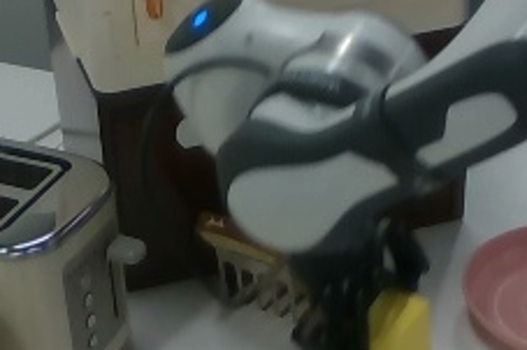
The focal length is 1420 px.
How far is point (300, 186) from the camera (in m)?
0.849
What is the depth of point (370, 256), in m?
1.052
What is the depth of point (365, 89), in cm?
89.1
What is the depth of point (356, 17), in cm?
92.9
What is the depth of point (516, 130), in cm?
76.7
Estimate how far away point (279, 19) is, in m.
0.941
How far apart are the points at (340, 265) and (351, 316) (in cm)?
5.8
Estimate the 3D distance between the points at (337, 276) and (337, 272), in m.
0.004
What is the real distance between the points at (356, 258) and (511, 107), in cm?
30.5
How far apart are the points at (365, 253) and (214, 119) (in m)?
0.169
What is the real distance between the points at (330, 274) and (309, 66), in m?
0.204
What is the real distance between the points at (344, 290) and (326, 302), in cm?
1.8
